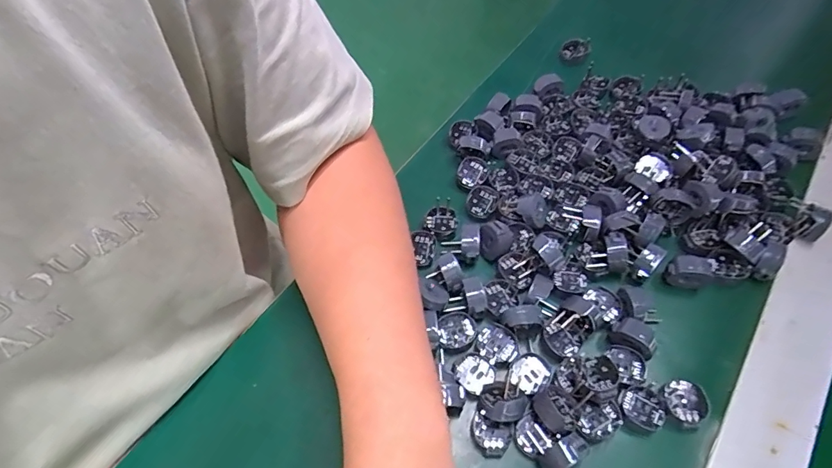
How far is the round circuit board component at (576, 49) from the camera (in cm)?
48.3
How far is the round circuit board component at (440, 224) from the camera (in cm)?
36.9
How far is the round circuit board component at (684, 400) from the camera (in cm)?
28.9
